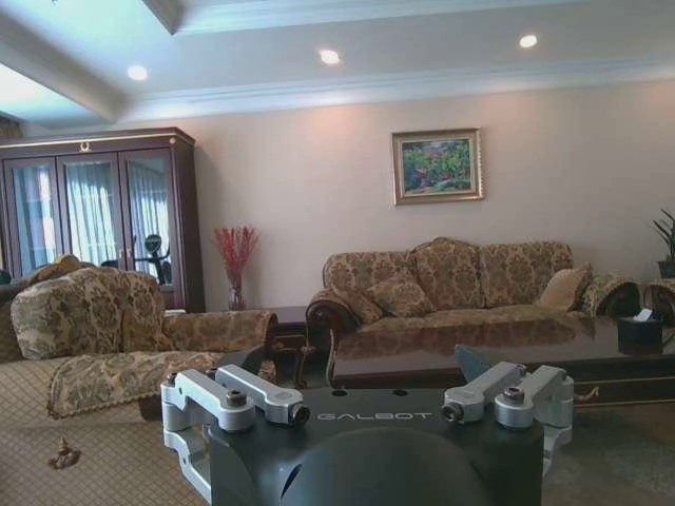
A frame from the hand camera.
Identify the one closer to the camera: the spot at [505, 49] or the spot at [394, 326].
the spot at [394, 326]
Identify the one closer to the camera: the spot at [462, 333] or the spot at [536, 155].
the spot at [462, 333]
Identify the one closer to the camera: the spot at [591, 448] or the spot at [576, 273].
the spot at [591, 448]
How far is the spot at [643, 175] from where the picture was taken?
3.64m
